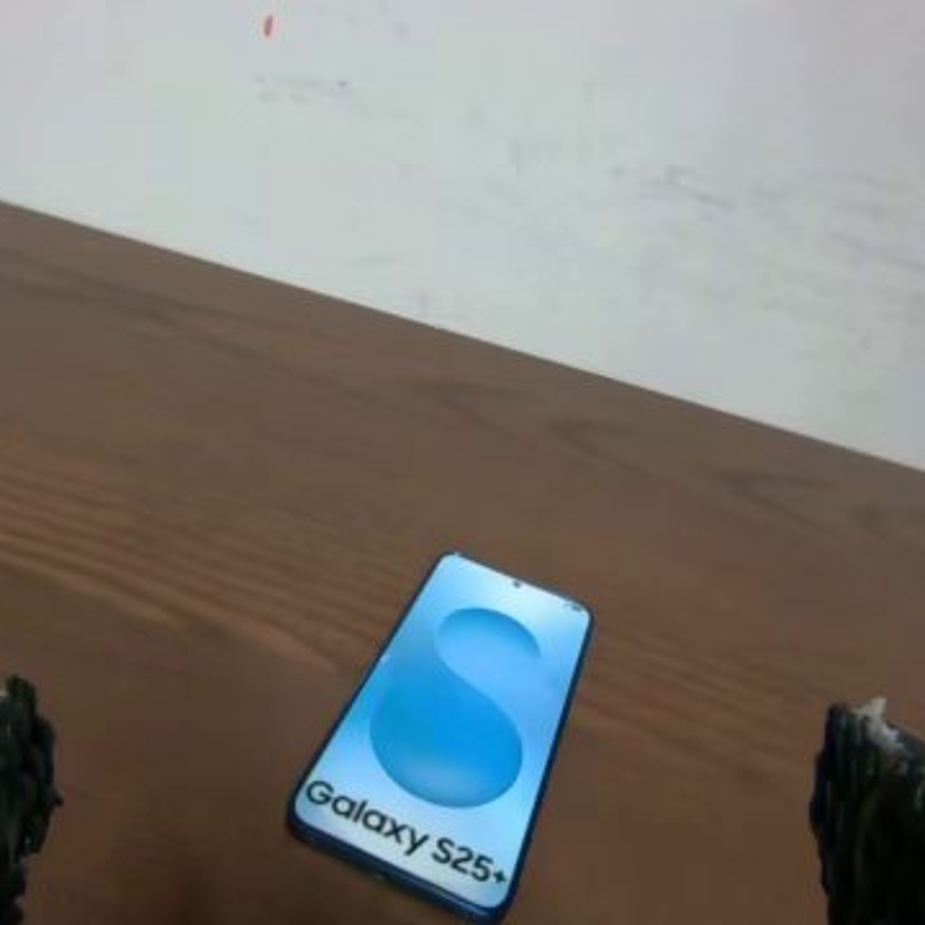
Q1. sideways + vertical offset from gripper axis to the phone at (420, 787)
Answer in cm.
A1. Left 0.7 cm; down 14.6 cm

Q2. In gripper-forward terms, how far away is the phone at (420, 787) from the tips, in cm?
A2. Approx. 13.0 cm

